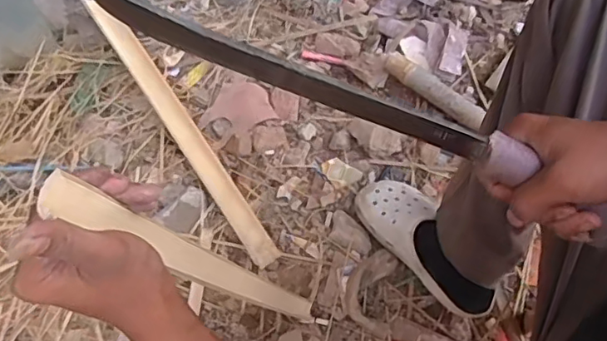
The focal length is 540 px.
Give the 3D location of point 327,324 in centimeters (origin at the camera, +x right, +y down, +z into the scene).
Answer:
(3.6, 23.2, 82.9)

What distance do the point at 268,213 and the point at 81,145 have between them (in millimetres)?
350

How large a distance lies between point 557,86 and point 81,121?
771mm

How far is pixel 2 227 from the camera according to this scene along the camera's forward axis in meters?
0.897

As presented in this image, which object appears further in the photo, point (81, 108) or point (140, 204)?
point (81, 108)

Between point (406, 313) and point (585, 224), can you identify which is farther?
point (406, 313)

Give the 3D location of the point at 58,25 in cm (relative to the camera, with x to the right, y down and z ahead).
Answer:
(-48.2, -28.7, 109.1)

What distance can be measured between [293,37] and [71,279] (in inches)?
29.61

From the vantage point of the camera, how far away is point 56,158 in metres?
0.950

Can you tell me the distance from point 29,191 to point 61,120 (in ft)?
0.441

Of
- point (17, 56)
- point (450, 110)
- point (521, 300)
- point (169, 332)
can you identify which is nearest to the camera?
point (169, 332)

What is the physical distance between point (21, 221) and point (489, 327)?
75.1 centimetres

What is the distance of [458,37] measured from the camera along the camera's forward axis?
947 millimetres

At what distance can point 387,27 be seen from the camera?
1003 mm

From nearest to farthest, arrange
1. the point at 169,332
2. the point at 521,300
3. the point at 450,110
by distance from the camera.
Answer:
1. the point at 169,332
2. the point at 521,300
3. the point at 450,110

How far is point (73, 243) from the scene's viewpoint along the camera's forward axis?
0.992 feet

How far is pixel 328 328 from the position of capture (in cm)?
82.8

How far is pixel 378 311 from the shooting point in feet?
2.725

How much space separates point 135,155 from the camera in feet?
3.118

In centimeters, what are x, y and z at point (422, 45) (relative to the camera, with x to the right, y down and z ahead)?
(21.3, -22.3, 95.5)

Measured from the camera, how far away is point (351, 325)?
825 mm

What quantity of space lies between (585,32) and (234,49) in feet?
1.315

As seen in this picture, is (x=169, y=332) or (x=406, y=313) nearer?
(x=169, y=332)
